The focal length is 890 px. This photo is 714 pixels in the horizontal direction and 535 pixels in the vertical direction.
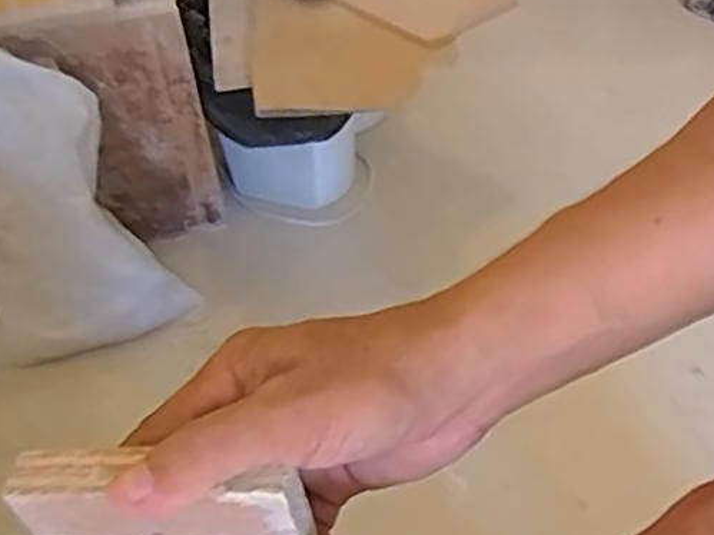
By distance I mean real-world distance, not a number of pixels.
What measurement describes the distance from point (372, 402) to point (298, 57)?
1.182m

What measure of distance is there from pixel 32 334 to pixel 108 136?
356mm

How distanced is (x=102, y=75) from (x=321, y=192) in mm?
489

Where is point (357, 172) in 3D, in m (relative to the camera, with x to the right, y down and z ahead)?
(0.001, -0.193, 1.789)

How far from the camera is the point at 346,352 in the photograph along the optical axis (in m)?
0.280

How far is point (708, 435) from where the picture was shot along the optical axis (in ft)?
1.968

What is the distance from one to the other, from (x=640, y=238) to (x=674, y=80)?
2234 millimetres

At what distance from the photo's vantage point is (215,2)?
1.602m

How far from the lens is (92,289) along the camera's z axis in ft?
4.809

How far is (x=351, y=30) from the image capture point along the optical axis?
1442mm

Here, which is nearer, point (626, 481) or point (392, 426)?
point (392, 426)

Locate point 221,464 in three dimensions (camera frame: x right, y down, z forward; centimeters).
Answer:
(-4.0, 5.8, 26.5)

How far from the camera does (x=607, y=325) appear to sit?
11.97 inches

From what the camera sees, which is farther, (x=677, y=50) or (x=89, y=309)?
(x=677, y=50)

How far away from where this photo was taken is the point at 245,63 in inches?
56.21

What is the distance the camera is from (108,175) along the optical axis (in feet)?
5.171

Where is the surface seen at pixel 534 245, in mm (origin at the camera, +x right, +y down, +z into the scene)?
(63, -8, 310)

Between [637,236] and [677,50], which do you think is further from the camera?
[677,50]

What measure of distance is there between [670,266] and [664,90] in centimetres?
221.8

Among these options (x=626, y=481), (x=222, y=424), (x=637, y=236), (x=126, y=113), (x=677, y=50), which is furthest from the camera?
(x=677, y=50)

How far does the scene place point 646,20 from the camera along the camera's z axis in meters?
2.411

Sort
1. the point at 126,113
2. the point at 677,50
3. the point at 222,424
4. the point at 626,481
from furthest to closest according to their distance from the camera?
1. the point at 677,50
2. the point at 126,113
3. the point at 626,481
4. the point at 222,424

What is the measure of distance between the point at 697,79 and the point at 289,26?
1.350 metres
